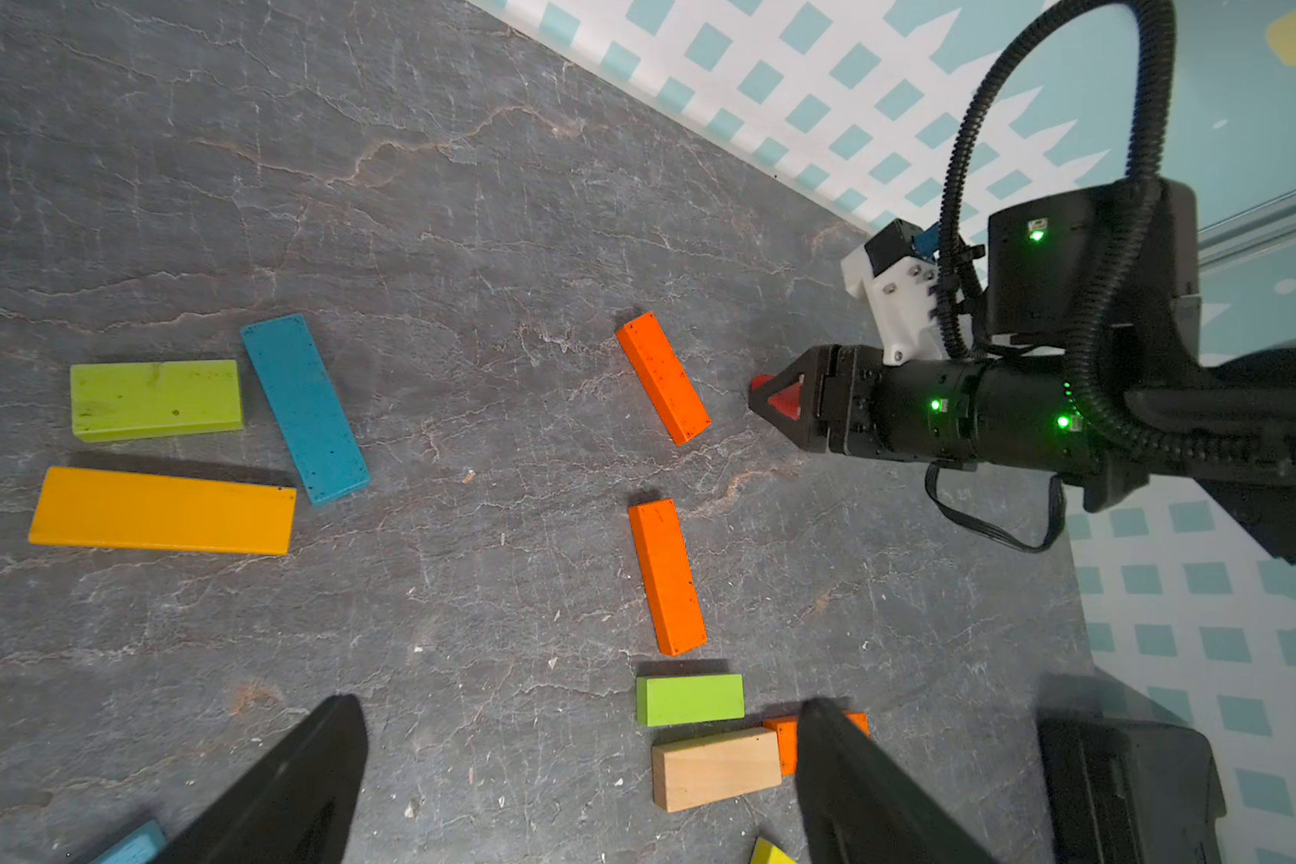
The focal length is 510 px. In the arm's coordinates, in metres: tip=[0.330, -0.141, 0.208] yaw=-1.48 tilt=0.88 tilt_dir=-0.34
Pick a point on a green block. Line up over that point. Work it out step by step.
Green block: at (129, 399)
Where the gripper would land: (401, 654)
Offset right in the picture ≈ -0.127 m
Offset up in the picture ≈ 0.102 m
Picture right, in the arm's axes = (cos(yaw), sin(yaw)) = (cos(-1.48), sin(-1.48)) = (0.091, -0.996)
Picture up, in the arm's axes = (-sin(yaw), cos(yaw)) = (0.996, 0.091)
Move = offset right × picture right + offset up × picture up = -0.127 × (0.091, -0.996) + 0.102 × (0.996, 0.091) = (0.090, 0.136) m
Target = tip + move = (0.330, -0.141) + (0.090, 0.136) = (0.420, -0.005) m
Length of the move = √(0.090² + 0.136²) = 0.163 m
Lined up before moving (within 0.02 m)? 0.163 ≥ 0.02, so no
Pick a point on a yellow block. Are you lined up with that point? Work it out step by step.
Yellow block: at (114, 510)
Where the gripper would land: (401, 654)
Offset right in the picture ≈ -0.122 m
Offset up in the picture ≈ 0.056 m
Picture right, in the arm's axes = (cos(yaw), sin(yaw)) = (cos(-1.48), sin(-1.48)) = (0.091, -0.996)
Picture up, in the arm's axes = (-sin(yaw), cos(yaw)) = (0.996, 0.091)
Move = offset right × picture right + offset up × picture up = -0.122 × (0.091, -0.996) + 0.056 × (0.996, 0.091) = (0.045, 0.127) m
Target = tip + move = (0.330, -0.141) + (0.045, 0.127) = (0.375, -0.014) m
Length of the move = √(0.045² + 0.127²) = 0.135 m
Lined up (within 0.02 m)? 0.135 ≥ 0.02, so no
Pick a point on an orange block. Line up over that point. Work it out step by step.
Orange block: at (642, 338)
Where the gripper would land: (401, 654)
Offset right in the picture ≈ 0.143 m
Offset up in the picture ≈ 0.192 m
Picture right, in the arm's axes = (cos(yaw), sin(yaw)) = (cos(-1.48), sin(-1.48)) = (0.091, -0.996)
Picture up, in the arm's axes = (-sin(yaw), cos(yaw)) = (0.996, 0.091)
Move = offset right × picture right + offset up × picture up = 0.143 × (0.091, -0.996) + 0.192 × (0.996, 0.091) = (0.204, -0.125) m
Target = tip + move = (0.330, -0.141) + (0.204, -0.125) = (0.534, -0.266) m
Length of the move = √(0.204² + (-0.125)²) = 0.239 m
Lined up before moving (within 0.02 m)? 0.239 ≥ 0.02, so no
